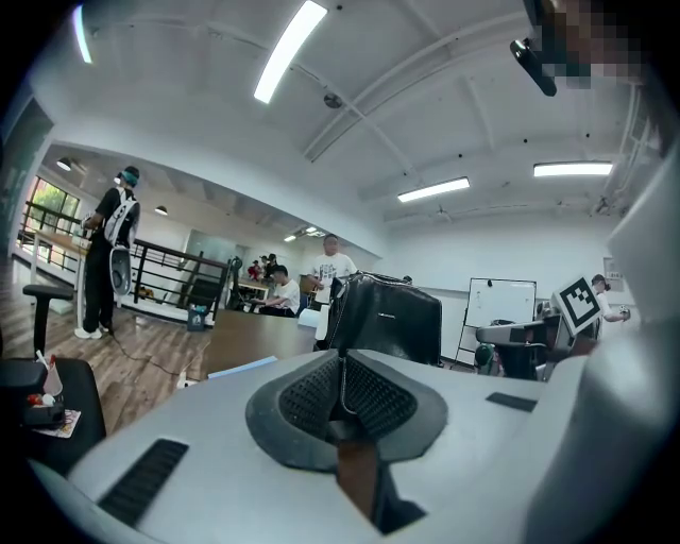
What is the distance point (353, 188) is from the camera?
11.989 ft

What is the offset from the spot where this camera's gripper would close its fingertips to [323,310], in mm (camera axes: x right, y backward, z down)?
(-96, -667, 146)

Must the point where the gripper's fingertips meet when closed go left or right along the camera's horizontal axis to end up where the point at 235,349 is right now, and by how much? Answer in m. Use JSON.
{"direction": "left", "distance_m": 0.356}

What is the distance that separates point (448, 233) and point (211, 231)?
6.90m

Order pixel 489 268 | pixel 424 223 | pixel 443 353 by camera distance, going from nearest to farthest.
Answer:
pixel 489 268
pixel 443 353
pixel 424 223

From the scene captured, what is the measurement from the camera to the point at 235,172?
2125mm

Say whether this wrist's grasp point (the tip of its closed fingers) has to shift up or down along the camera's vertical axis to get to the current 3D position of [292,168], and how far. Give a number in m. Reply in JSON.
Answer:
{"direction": "up", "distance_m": 2.024}

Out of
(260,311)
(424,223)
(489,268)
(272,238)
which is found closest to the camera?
(260,311)

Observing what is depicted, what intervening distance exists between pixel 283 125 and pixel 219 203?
338.5cm

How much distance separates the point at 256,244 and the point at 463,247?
630.7 centimetres

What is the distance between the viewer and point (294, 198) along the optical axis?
9.275ft

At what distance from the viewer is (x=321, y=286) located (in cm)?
195.1

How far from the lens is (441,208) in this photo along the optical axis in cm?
290.9

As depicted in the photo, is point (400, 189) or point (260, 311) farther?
point (400, 189)

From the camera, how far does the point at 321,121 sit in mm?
2066

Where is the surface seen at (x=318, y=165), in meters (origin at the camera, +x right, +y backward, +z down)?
(-0.488, -3.013, -2.226)

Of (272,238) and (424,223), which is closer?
(424,223)

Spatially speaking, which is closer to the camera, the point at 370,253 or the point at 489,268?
the point at 489,268

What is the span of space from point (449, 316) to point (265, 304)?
358.1cm

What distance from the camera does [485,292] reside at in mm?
2440

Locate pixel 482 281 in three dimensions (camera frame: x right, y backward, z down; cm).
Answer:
(273.4, -251.2, 20.2)

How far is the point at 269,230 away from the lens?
568.8 cm

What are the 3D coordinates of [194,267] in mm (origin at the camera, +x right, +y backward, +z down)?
(-2281, -1993, -53)

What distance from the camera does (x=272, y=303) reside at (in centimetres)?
221.3

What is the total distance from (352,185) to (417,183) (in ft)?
4.85

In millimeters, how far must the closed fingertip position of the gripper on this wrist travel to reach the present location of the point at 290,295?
2396

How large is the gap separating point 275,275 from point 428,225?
3.65 metres
